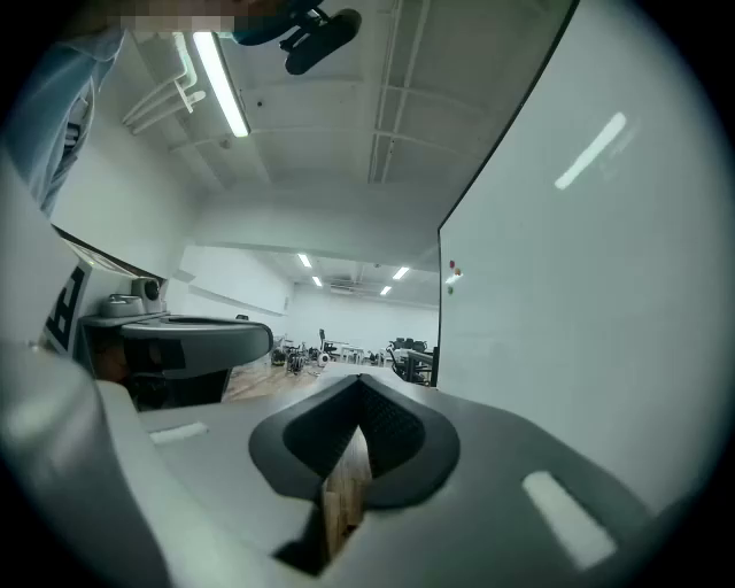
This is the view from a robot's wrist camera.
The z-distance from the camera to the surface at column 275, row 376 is 3.23 meters.
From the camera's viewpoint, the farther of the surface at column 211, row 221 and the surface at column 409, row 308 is the surface at column 409, row 308.
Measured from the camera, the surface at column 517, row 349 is 0.28 meters away.
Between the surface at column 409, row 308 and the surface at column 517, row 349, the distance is 6.05 meters.
